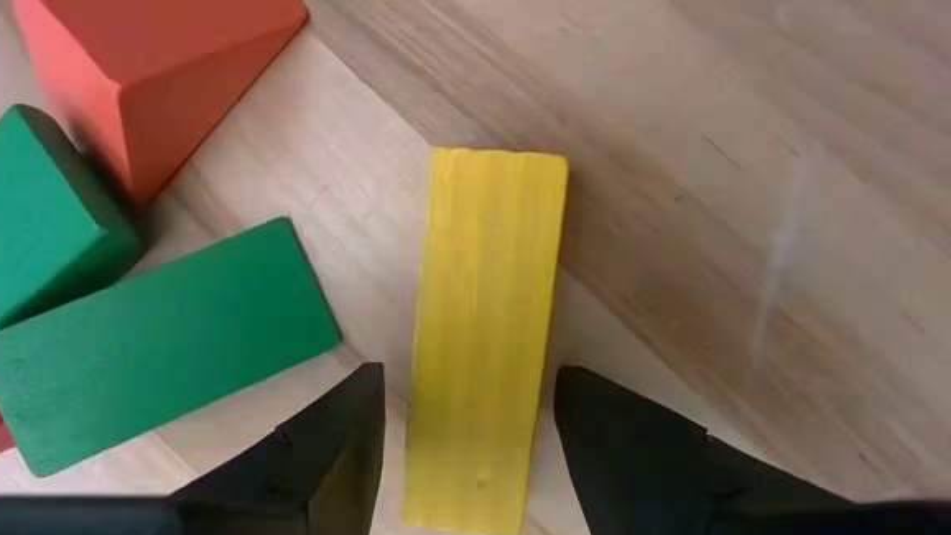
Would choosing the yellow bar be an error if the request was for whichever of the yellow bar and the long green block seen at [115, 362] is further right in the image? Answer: no
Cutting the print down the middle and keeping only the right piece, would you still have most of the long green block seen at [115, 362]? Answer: no
